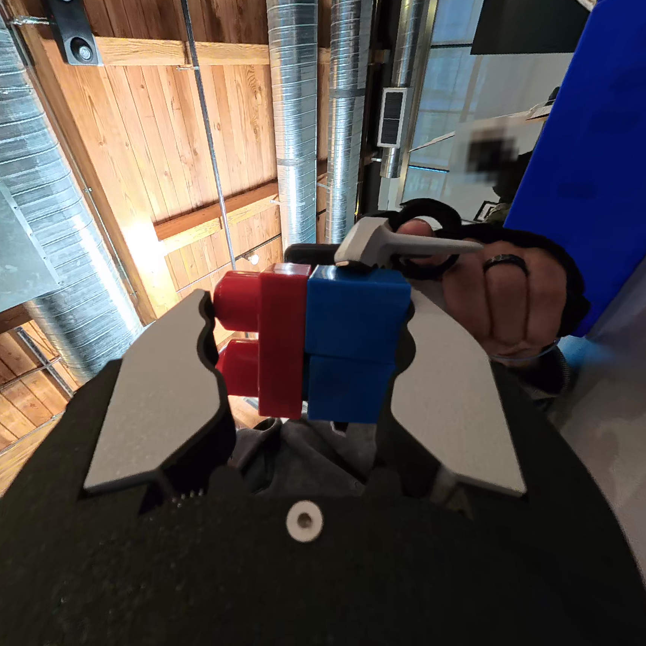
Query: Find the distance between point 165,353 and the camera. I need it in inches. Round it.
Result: 3
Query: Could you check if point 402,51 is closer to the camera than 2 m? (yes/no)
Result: No
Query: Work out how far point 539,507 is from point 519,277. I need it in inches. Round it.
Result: 6
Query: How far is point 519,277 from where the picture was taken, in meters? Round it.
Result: 0.17
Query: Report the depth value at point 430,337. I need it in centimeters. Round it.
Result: 10
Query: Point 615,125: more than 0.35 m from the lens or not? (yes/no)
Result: No
